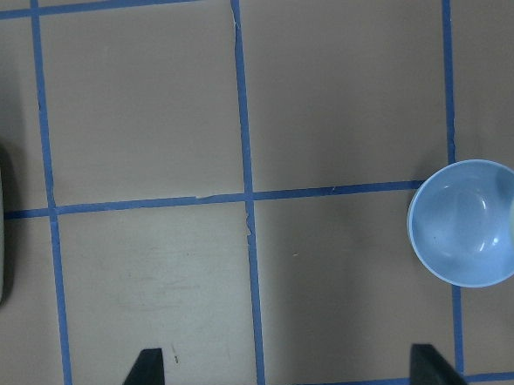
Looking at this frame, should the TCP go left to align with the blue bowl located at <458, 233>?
nope

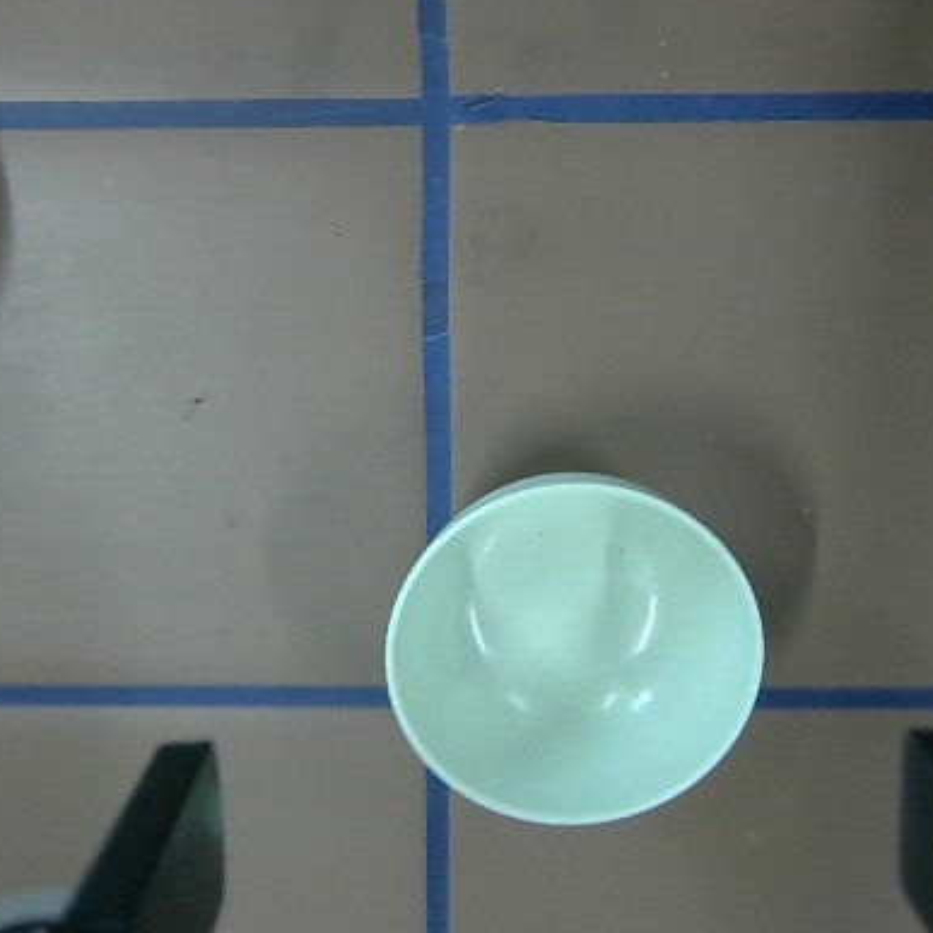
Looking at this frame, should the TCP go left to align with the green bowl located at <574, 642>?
nope

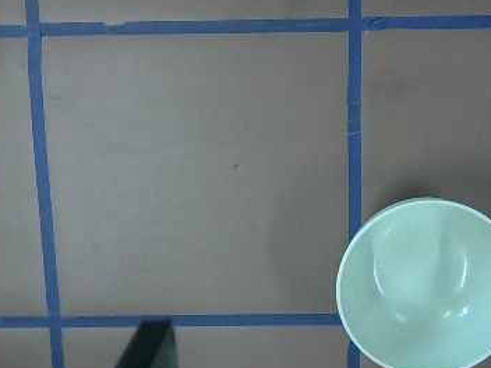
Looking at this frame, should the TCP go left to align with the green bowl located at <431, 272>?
nope

